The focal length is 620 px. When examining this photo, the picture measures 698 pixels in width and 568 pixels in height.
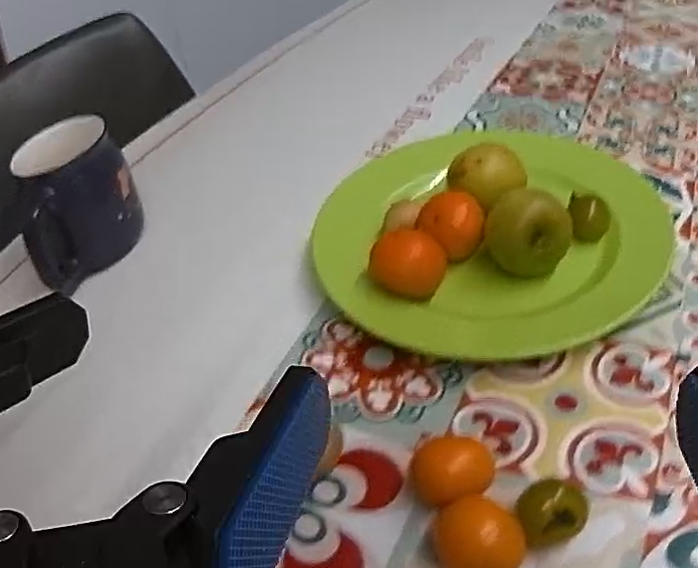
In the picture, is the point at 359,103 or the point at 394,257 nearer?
the point at 394,257

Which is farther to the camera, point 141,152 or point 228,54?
point 228,54

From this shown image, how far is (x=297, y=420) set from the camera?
110 mm

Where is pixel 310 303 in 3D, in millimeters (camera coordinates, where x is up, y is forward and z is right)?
(-12, 370, -23)

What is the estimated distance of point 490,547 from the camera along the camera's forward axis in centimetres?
21.2

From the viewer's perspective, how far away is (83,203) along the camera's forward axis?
0.39 metres

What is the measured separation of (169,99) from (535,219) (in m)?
0.48

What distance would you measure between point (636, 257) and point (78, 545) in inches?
12.64

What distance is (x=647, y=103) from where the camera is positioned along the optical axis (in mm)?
490

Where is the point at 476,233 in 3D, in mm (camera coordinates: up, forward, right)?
(28, 346, 72)

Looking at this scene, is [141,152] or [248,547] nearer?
[248,547]

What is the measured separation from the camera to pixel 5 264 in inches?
17.88

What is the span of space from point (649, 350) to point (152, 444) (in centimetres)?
26.4

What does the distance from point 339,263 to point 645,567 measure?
231mm

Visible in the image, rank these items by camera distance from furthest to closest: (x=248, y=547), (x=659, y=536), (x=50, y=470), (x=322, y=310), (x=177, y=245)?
(x=177, y=245) > (x=322, y=310) > (x=50, y=470) > (x=659, y=536) > (x=248, y=547)

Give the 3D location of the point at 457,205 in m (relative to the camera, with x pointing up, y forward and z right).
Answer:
(0.044, 0.347, 0.061)

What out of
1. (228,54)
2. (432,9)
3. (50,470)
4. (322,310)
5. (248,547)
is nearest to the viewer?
(248,547)

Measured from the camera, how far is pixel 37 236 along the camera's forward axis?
36.8cm

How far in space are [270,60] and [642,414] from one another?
57.8 centimetres

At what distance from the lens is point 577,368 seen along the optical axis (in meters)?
0.30

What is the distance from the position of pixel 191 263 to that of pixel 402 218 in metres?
0.15

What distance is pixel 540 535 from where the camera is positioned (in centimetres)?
21.9

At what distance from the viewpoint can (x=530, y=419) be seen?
0.28 m
